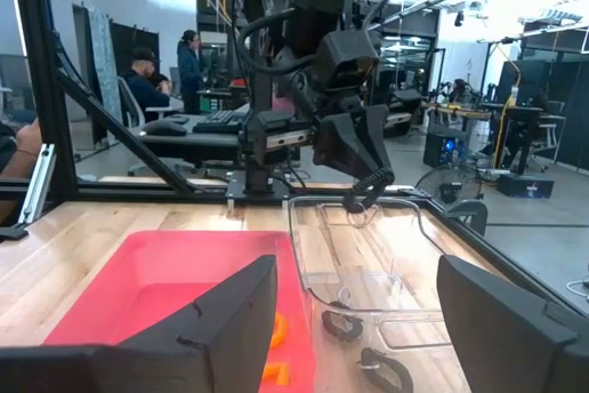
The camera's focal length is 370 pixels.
How far away does the black spring keychain at pixel (376, 359) sit from the point where this was shot, in centimetres? Just the number.
36.0
How long is the black spring keychain at pixel (376, 359) from one end to the other, in centimetres? Just the number.
5.7
i need the depth for the red tray
(in centimetres) Just the number.
44.3
